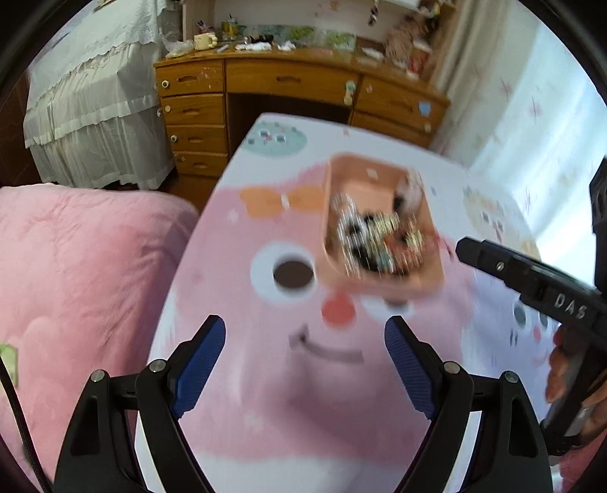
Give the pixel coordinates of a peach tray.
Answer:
(379, 178)

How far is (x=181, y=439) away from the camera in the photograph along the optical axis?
0.042m

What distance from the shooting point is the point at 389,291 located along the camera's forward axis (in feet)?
0.686

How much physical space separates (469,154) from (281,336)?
0.733 metres

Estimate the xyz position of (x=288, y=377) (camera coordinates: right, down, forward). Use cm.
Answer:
(-1.2, 10.3, 18.2)

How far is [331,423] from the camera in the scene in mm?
163

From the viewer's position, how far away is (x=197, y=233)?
0.810 feet

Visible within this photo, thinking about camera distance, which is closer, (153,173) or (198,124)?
(198,124)

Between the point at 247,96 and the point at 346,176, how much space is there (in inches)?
32.75

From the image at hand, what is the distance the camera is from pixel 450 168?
404mm

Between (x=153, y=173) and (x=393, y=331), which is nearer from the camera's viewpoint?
(x=393, y=331)

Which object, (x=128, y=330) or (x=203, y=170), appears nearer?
(x=128, y=330)

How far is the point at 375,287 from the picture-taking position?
0.675ft

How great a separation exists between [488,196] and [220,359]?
569 millimetres

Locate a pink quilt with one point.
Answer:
(76,273)

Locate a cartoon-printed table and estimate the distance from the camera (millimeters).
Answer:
[266,379], 178 millimeters

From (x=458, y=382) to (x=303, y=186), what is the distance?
284 mm

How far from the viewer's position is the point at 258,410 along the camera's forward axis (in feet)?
0.535

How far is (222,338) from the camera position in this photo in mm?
109

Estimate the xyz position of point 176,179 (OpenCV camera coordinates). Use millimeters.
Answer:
(-718, -441, 1147)
